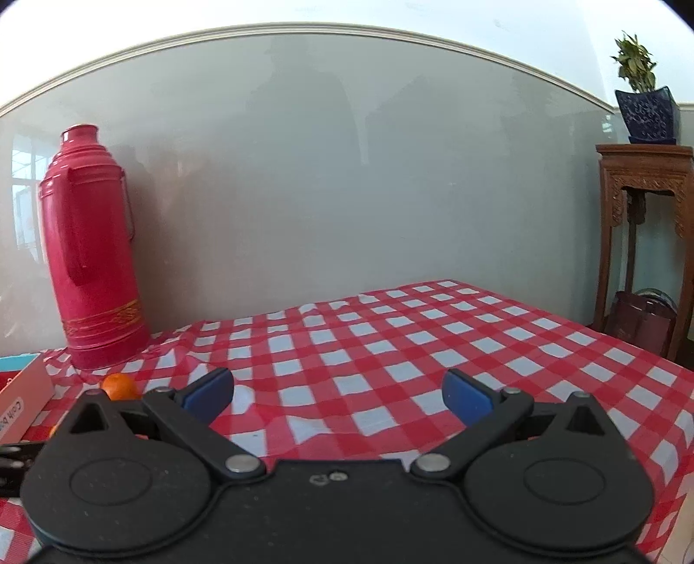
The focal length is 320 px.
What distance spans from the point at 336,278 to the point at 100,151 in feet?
1.476

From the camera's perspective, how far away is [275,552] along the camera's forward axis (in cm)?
3.5

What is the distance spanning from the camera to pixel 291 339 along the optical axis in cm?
41.7

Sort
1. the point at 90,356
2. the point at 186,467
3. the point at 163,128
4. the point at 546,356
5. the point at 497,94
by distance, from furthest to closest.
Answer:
the point at 497,94, the point at 163,128, the point at 90,356, the point at 546,356, the point at 186,467

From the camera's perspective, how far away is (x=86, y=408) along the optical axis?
0.066 meters

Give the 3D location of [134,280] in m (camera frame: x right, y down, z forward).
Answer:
(-0.307, -0.021, 0.414)

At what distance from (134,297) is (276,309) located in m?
0.246

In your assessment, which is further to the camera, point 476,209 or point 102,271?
point 476,209

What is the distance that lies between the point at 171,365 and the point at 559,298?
3.082 feet

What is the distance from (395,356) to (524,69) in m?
0.815

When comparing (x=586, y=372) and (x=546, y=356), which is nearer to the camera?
(x=586, y=372)

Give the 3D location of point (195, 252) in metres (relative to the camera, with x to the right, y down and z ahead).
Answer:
(-0.241, -0.071, 0.502)

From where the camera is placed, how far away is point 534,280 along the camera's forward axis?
2.361 ft

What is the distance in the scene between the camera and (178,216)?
48.2cm

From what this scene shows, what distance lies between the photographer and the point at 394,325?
1.408 feet

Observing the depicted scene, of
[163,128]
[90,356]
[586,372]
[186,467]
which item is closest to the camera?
[186,467]

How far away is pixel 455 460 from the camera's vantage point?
5.7 cm

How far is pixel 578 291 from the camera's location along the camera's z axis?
0.792 m

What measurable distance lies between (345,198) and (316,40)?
0.322m

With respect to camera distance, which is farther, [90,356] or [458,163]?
[458,163]

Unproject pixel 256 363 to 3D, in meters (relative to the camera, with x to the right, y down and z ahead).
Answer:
(-0.096, 0.079, 0.359)

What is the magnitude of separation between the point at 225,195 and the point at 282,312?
0.218 metres

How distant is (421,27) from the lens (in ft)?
1.662
